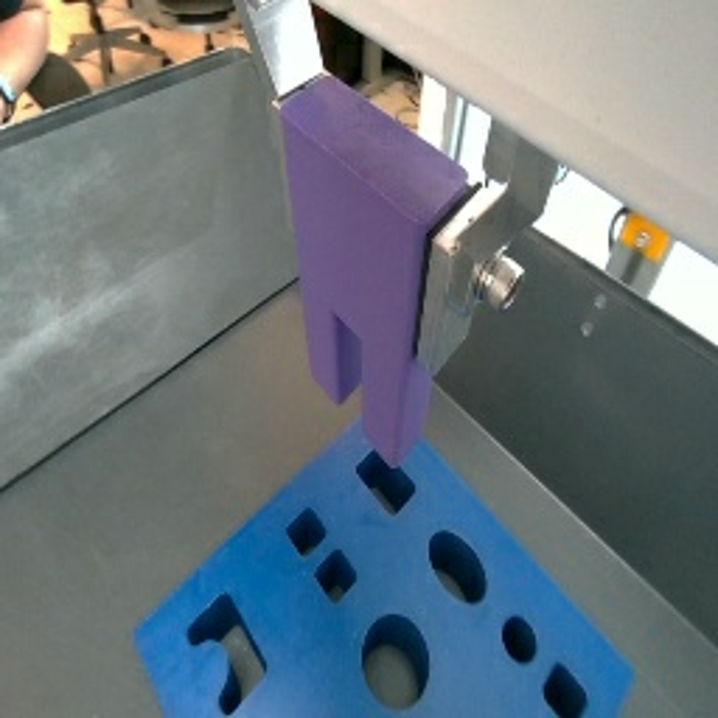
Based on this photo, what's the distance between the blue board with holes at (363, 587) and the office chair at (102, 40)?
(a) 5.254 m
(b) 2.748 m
b
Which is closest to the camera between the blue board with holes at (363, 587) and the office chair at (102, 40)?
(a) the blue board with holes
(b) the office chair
a
